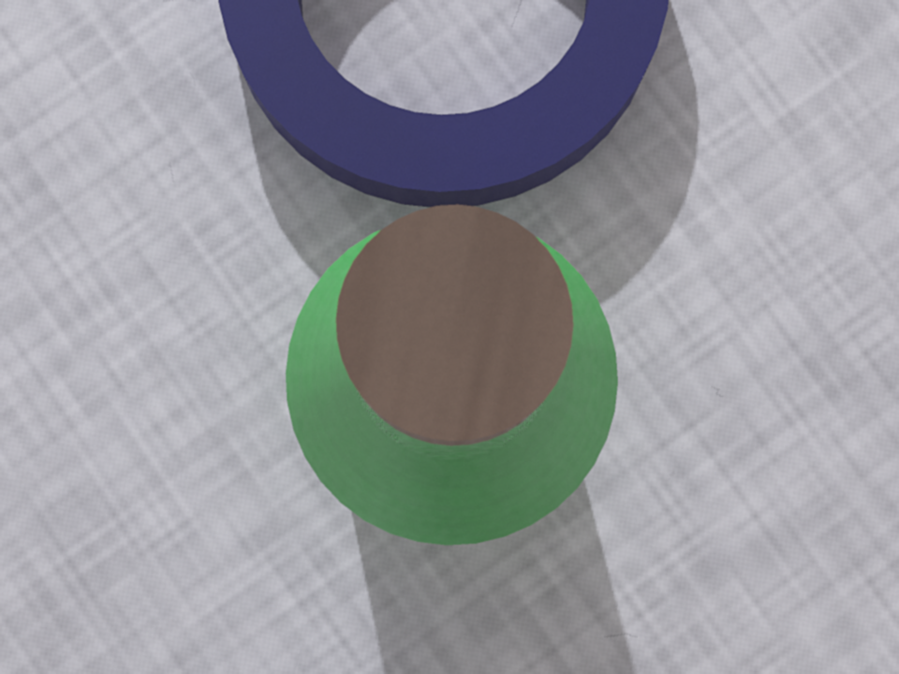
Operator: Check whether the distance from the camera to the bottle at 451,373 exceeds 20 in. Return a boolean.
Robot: False
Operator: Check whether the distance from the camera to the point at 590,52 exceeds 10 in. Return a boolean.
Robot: True
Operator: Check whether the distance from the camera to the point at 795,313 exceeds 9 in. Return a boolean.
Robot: True
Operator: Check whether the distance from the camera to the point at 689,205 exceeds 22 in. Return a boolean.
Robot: False
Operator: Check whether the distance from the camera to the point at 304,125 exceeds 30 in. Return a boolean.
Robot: False
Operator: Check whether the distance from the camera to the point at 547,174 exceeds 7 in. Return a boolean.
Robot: True
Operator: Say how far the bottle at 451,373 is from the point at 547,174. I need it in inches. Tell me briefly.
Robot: Looks like 9.1 in.
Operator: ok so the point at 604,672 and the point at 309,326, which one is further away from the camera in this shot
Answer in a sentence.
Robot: The farther one is the point at 604,672.
